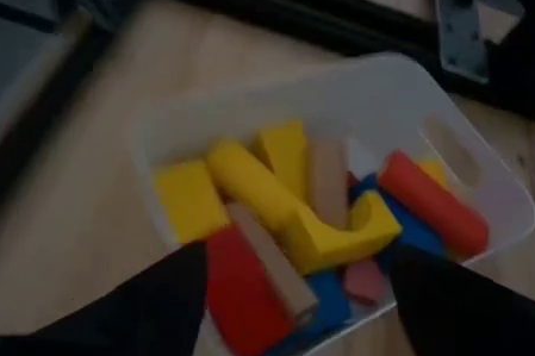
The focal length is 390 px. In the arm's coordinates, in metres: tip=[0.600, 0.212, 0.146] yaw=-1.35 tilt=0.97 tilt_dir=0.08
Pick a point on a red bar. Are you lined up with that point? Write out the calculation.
Red bar: pixel (242, 291)
Going straight down, the gripper lands at: (256, 333)
Error right in the image ≈ -0.006 m
Error up in the image ≈ 0.018 m
Image right, in the arm's axes = (cos(yaw), sin(yaw)) = (cos(-1.35), sin(-1.35)) = (0.219, -0.976)
Image up, in the arm's axes = (-sin(yaw), cos(yaw)) = (0.976, 0.219)
Move = error right × image right + error up × image up = -0.006 × (0.219, -0.976) + 0.018 × (0.976, 0.219) = (0.016, 0.010) m
Goal = tip + move = (0.600, 0.212) + (0.016, 0.010) = (0.616, 0.222) m
Distance to move = √(0.016² + 0.010²) = 0.019 m
Lined up (within 0.02 m)? 0.019 < 0.02, so yes
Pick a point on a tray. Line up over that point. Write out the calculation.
Tray: pixel (455, 155)
Going straight down, the gripper lands at: (256, 333)
Error right in the image ≈ 0.131 m
Error up in the image ≈ 0.119 m
Image right, in the arm's axes = (cos(yaw), sin(yaw)) = (cos(-1.35), sin(-1.35)) = (0.219, -0.976)
Image up, in the arm's axes = (-sin(yaw), cos(yaw)) = (0.976, 0.219)
Move = error right × image right + error up × image up = 0.131 × (0.219, -0.976) + 0.119 × (0.976, 0.219) = (0.145, -0.102) m
Goal = tip + move = (0.600, 0.212) + (0.145, -0.102) = (0.745, 0.110) m
Distance to move = √(0.145² + (-0.102)²) = 0.177 m
Lined up already (within 0.02 m)? 0.177 ≥ 0.02, so no
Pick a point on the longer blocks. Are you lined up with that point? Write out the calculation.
Longer blocks: pixel (288, 216)
Going straight down, the gripper lands at: (256, 333)
Error right in the image ≈ 0.016 m
Error up in the image ≈ 0.059 m
Image right, in the arm's axes = (cos(yaw), sin(yaw)) = (cos(-1.35), sin(-1.35)) = (0.219, -0.976)
Image up, in the arm's axes = (-sin(yaw), cos(yaw)) = (0.976, 0.219)
Move = error right × image right + error up × image up = 0.016 × (0.219, -0.976) + 0.059 × (0.976, 0.219) = (0.061, -0.003) m
Goal = tip + move = (0.600, 0.212) + (0.061, -0.003) = (0.661, 0.209) m
Distance to move = √(0.061² + (-0.003)²) = 0.061 m
Lined up (within 0.02 m)? 0.061 ≥ 0.02, so no
